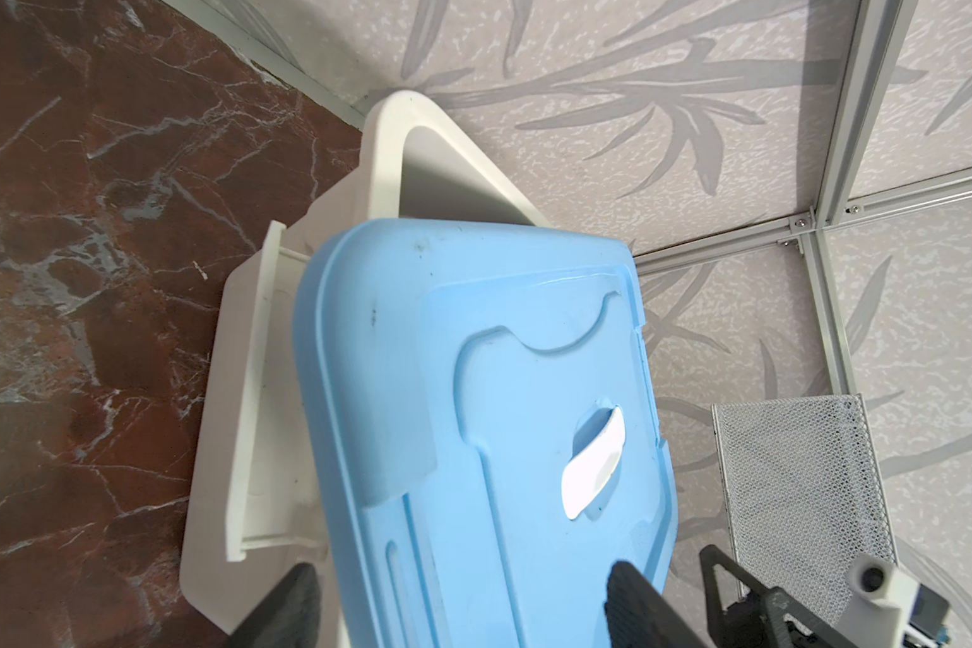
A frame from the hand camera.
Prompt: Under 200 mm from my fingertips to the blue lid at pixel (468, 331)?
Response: yes

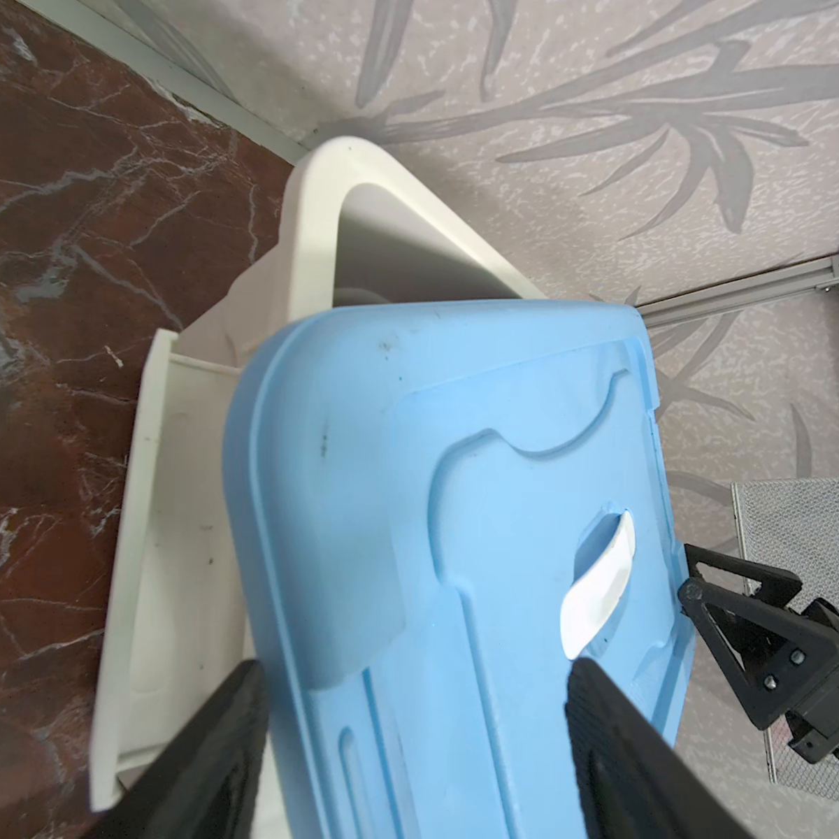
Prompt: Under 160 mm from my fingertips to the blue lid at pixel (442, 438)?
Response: yes

